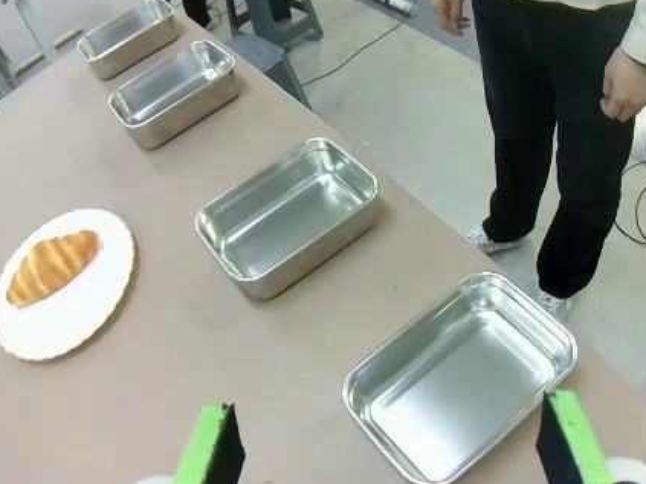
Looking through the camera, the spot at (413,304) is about 0.542 m away.
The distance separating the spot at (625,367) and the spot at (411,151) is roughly 1.052 m.
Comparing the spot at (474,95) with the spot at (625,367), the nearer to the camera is the spot at (625,367).
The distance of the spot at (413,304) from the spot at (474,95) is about 1.723 m.
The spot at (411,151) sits 1.951 m from the camera.
